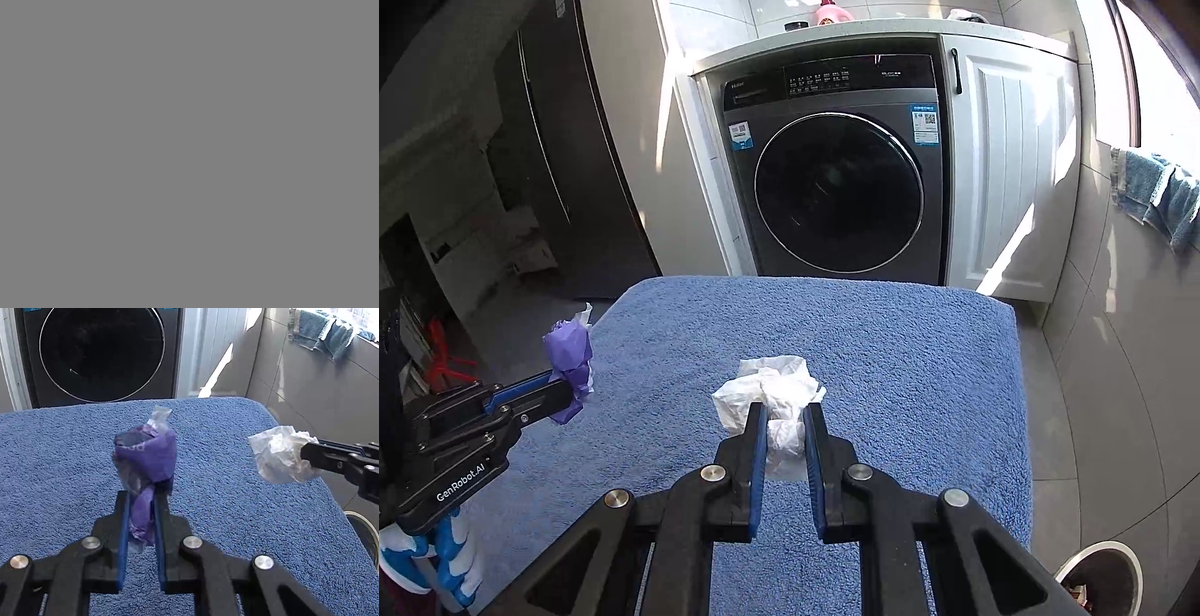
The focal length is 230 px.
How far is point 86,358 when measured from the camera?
2.449 feet

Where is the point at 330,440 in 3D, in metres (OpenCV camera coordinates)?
(0.525, -0.060, 0.742)

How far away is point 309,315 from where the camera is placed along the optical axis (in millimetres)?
666

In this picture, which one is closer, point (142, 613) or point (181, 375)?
point (142, 613)

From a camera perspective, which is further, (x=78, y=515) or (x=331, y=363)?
(x=331, y=363)

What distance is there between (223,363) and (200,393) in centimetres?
18.9

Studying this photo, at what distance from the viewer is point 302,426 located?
2.877ft

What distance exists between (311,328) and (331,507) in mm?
701

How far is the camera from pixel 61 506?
0.802 ft

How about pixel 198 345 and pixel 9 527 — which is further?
pixel 198 345

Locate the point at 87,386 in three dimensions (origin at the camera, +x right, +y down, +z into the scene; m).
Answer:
(-0.398, -0.299, 0.825)

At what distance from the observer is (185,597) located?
0.665 ft

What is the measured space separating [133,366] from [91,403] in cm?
23.1

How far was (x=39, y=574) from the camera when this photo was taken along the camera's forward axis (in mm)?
60

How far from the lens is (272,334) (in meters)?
0.90

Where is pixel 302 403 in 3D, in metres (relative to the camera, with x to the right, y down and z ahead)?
(0.466, -0.216, 0.851)

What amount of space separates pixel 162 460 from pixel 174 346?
2.867 ft

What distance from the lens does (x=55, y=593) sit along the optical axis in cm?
4.9

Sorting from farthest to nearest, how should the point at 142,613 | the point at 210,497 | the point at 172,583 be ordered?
the point at 210,497 > the point at 142,613 > the point at 172,583

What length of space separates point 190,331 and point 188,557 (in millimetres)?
966

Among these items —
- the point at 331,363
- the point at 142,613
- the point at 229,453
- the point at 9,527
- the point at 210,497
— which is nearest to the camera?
the point at 142,613

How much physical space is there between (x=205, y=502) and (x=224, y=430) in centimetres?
15.5

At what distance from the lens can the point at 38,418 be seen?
13.62 inches
